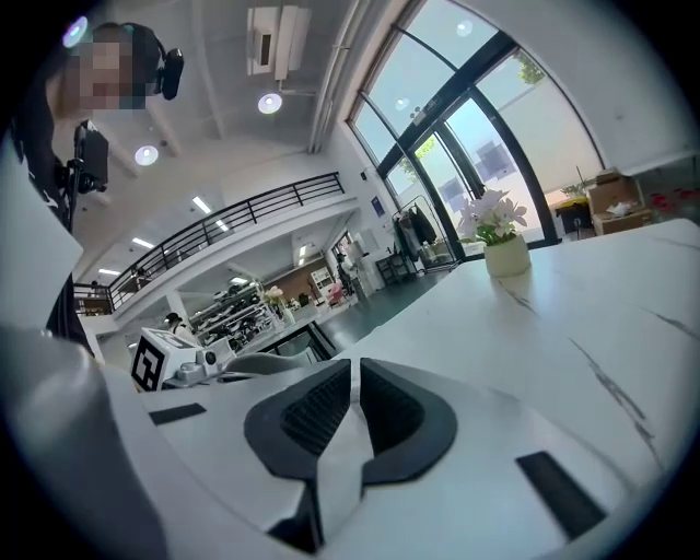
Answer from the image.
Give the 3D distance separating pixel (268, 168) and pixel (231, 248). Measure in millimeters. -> 2600 millimeters or so.
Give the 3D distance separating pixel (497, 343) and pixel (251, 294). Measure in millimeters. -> 4394 millimeters or so.
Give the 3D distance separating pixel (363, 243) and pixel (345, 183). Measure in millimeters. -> 1906 millimeters or so.
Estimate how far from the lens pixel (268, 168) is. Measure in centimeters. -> Looks like 399 centimeters.
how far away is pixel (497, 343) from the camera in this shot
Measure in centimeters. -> Roughly 17 centimeters.
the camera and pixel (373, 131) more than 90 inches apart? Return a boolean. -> True
